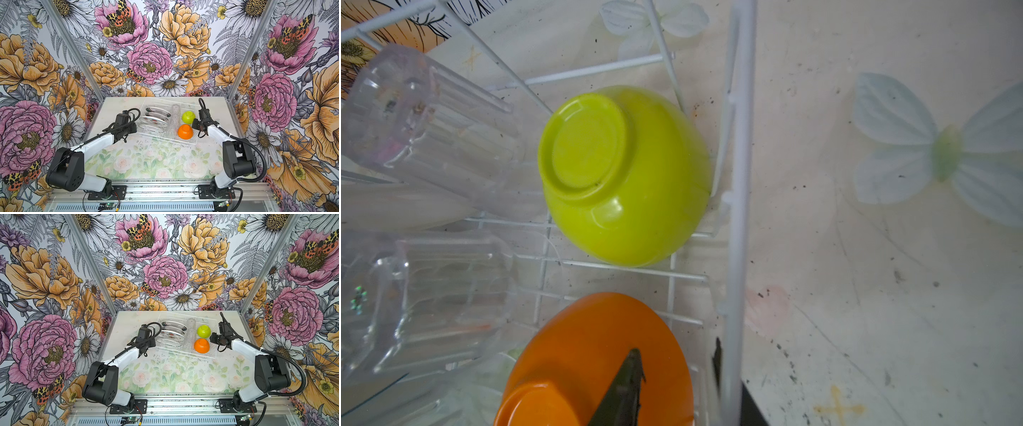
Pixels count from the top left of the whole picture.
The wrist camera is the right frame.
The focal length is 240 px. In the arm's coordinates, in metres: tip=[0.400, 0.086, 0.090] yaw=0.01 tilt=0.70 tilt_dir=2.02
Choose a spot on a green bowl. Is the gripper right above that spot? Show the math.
Green bowl: pixel (636, 185)
Going straight down, the gripper lands at: (710, 318)
Offset right in the image ≈ -0.016 m
Offset up in the image ≈ 0.069 m
Image right, in the arm's axes = (cos(yaw), sin(yaw)) = (cos(0.01), sin(0.01)) = (1.000, 0.010)
Image up, in the arm's axes = (-sin(yaw), cos(yaw)) = (-0.010, 1.000)
Move = offset right × image right + offset up × image up = -0.016 × (1.000, 0.010) + 0.069 × (-0.010, 1.000) = (-0.017, 0.069) m
Target = tip + move = (0.400, 0.086) + (-0.017, 0.069) = (0.383, 0.155) m
Length of the move = √((-0.017)² + 0.069²) = 0.071 m
Lined up (within 0.02 m)? 0.071 ≥ 0.02, so no
